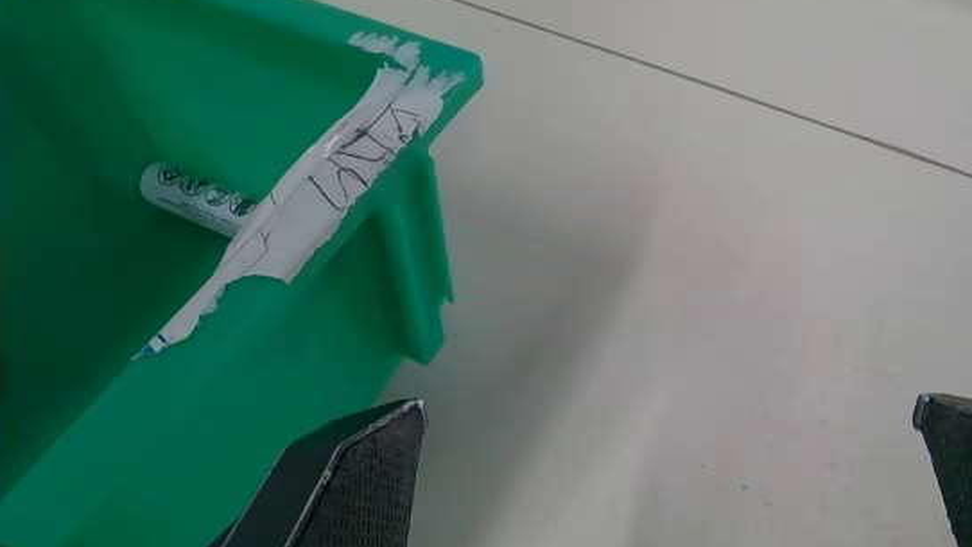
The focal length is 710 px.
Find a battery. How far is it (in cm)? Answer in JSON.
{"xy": [198, 198], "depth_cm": 19.8}
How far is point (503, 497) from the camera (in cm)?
17.2
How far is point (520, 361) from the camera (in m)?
0.19
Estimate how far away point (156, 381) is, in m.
0.10
